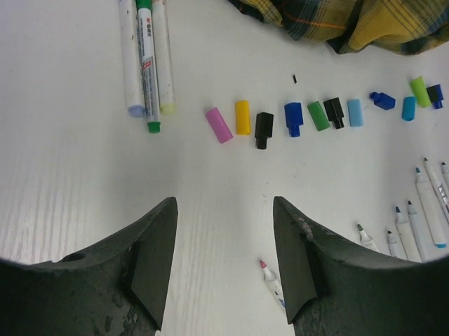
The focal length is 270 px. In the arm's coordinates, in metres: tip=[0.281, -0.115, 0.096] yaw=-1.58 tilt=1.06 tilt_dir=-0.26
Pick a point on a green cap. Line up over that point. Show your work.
Green cap: at (317, 113)
Going straight down, the gripper lands at: (184, 203)
Error right in the picture ≈ 0.137 m
Error up in the picture ≈ 0.091 m
Picture right, in the arm's axes = (cos(yaw), sin(yaw)) = (cos(-1.58), sin(-1.58)) = (-0.009, -1.000)
Picture up, in the arm's axes = (-sin(yaw), cos(yaw)) = (1.000, -0.009)
Move = error right × picture right + error up × picture up = 0.137 × (-0.009, -1.000) + 0.091 × (1.000, -0.009) = (0.090, -0.138) m
Goal = tip + move = (0.281, -0.115) + (0.090, -0.138) = (0.371, -0.253) m
Length of the move = √(0.090² + (-0.138)²) = 0.165 m
Lined up before moving (within 0.02 m)? 0.165 ≥ 0.02, so no
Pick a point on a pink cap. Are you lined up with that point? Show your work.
Pink cap: at (215, 120)
Going straight down, the gripper lands at: (184, 203)
Error right in the picture ≈ 0.024 m
Error up in the picture ≈ 0.070 m
Picture right, in the arm's axes = (cos(yaw), sin(yaw)) = (cos(-1.58), sin(-1.58)) = (-0.009, -1.000)
Picture up, in the arm's axes = (-sin(yaw), cos(yaw)) = (1.000, -0.009)
Move = error right × picture right + error up × picture up = 0.024 × (-0.009, -1.000) + 0.070 × (1.000, -0.009) = (0.070, -0.025) m
Goal = tip + move = (0.281, -0.115) + (0.070, -0.025) = (0.351, -0.140) m
Length of the move = √(0.070² + (-0.025)²) = 0.074 m
Lined up (within 0.02 m)? 0.074 ≥ 0.02, so no
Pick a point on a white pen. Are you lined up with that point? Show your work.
White pen: at (426, 192)
Going straight down, the gripper lands at: (184, 203)
Error right in the picture ≈ 0.315 m
Error up in the picture ≈ 0.011 m
Picture right, in the arm's axes = (cos(yaw), sin(yaw)) = (cos(-1.58), sin(-1.58)) = (-0.009, -1.000)
Picture up, in the arm's axes = (-sin(yaw), cos(yaw)) = (1.000, -0.009)
Move = error right × picture right + error up × picture up = 0.315 × (-0.009, -1.000) + 0.011 × (1.000, -0.009) = (0.008, -0.315) m
Goal = tip + move = (0.281, -0.115) + (0.008, -0.315) = (0.289, -0.430) m
Length of the move = √(0.008² + (-0.315)²) = 0.315 m
Lined up (within 0.02 m)? 0.315 ≥ 0.02, so no
